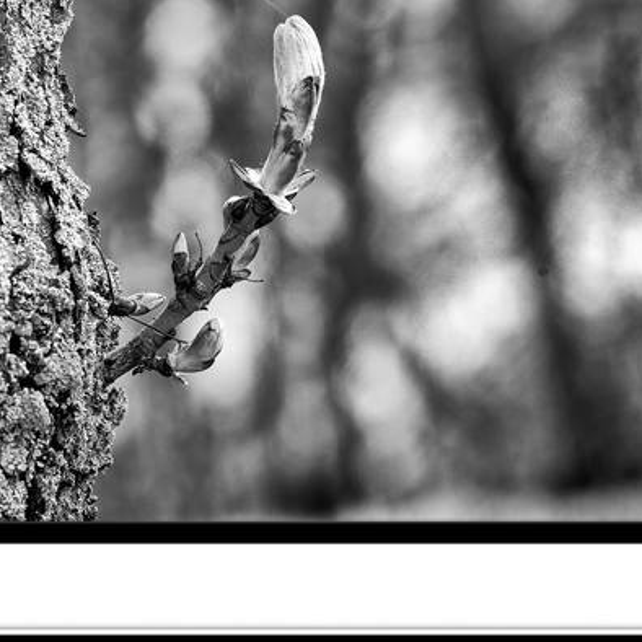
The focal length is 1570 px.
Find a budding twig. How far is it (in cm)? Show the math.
Pixel: (238, 219)
Opposite edges: (157, 372), (320, 46)
Span in pixels = √((320 − 157)² + (372 − 46)²) = 364 px
Actual span ≈ 10.5 cm
Depth = focal length × actual span / span in pixels = 1570 × 10.5 / 364 = 45.3 cm
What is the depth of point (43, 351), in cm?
45.5
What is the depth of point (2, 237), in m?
0.451
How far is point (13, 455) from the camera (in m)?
0.452
